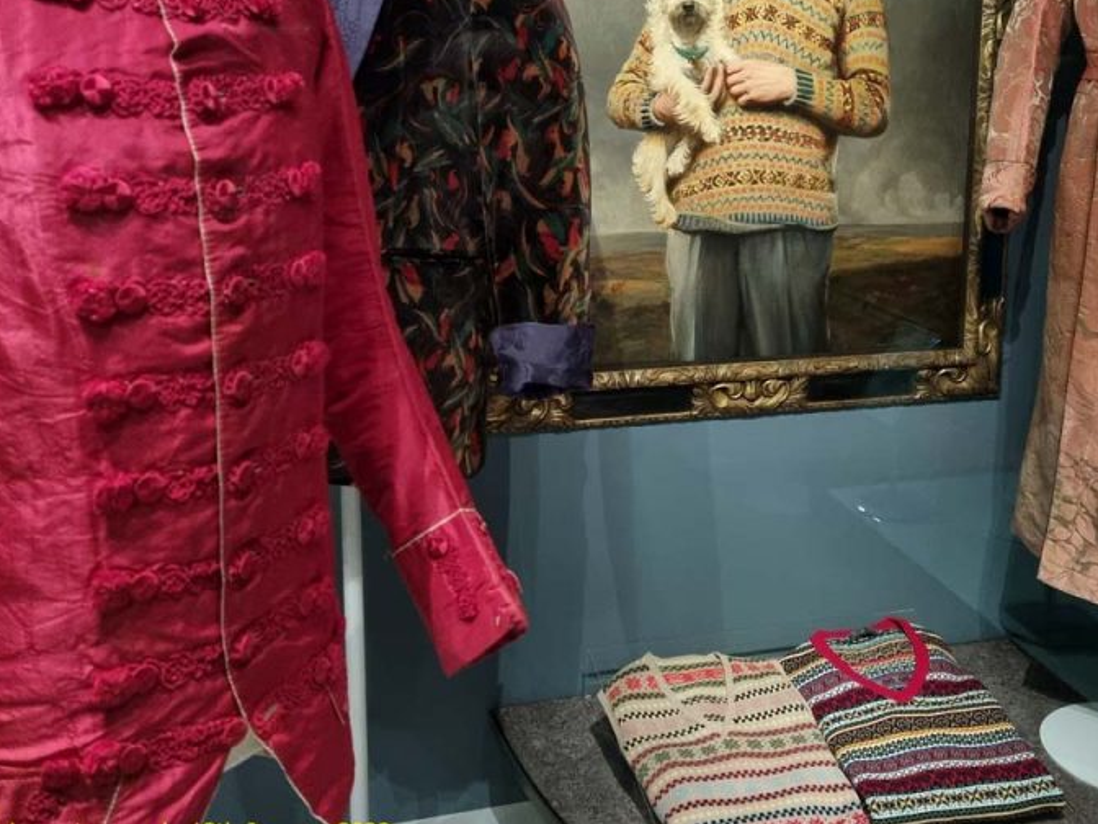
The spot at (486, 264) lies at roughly 166 cm from the camera.
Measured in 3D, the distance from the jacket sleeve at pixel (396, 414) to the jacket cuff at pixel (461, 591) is 15 cm.
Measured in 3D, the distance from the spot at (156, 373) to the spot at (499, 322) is 54 cm.
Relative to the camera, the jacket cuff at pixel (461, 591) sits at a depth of 136 cm.
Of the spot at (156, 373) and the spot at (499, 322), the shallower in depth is the spot at (156, 373).
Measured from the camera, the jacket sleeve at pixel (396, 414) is 137 cm away.
